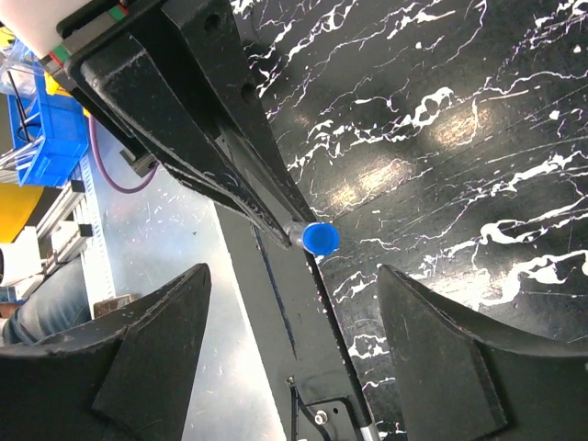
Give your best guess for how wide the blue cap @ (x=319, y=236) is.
approx. 1.4 cm
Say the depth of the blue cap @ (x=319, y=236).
approx. 14.0 cm
